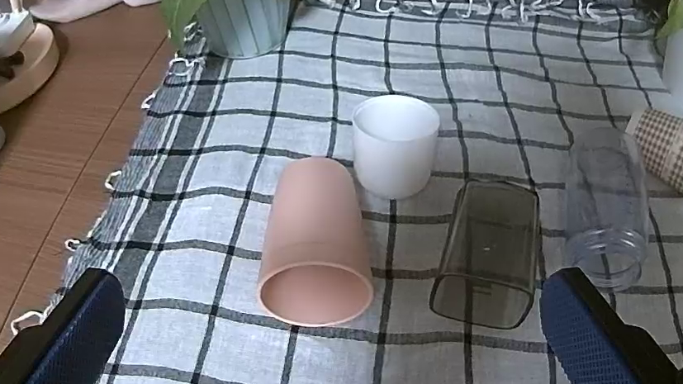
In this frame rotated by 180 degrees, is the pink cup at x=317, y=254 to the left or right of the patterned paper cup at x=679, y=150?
right
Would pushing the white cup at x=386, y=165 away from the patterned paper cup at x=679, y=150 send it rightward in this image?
no
